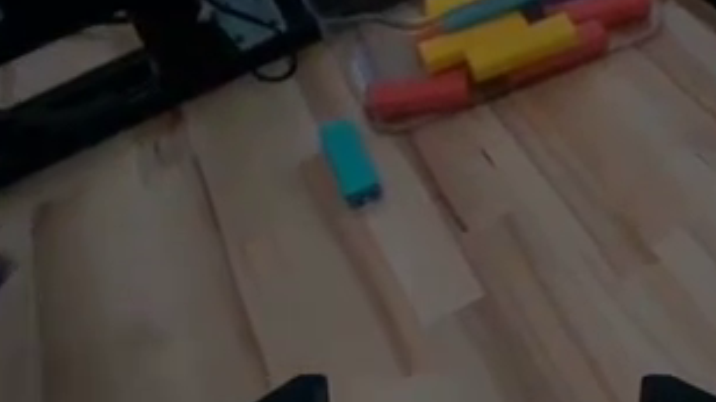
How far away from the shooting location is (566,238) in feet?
1.464

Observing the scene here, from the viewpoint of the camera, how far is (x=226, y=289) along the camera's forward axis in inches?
19.57

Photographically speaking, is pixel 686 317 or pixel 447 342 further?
pixel 447 342

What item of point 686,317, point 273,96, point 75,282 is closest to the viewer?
point 686,317

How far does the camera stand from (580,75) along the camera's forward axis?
21.17 inches

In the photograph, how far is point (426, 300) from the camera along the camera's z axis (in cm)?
44.5

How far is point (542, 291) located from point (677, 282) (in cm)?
7.4

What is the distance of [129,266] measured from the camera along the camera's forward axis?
1.767 ft

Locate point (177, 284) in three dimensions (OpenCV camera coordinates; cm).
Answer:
(-11.9, 5.6, 51.3)

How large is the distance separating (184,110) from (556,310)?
365 mm

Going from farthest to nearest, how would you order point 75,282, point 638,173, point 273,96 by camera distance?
1. point 273,96
2. point 75,282
3. point 638,173

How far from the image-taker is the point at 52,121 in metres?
0.638

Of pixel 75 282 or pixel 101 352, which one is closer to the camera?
pixel 101 352

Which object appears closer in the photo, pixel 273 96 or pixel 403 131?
pixel 403 131

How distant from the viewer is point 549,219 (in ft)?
1.507

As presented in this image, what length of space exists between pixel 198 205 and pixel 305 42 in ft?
0.588

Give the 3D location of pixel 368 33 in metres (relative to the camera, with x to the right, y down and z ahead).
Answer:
(0.010, -0.135, 0.639)

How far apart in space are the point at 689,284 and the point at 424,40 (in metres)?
0.264

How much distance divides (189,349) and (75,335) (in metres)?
0.089

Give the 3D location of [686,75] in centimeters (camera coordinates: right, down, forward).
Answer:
(22.3, -8.5, 50.8)

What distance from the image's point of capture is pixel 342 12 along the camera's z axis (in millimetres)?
658

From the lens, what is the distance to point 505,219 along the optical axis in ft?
1.539

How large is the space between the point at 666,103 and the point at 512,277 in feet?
0.548
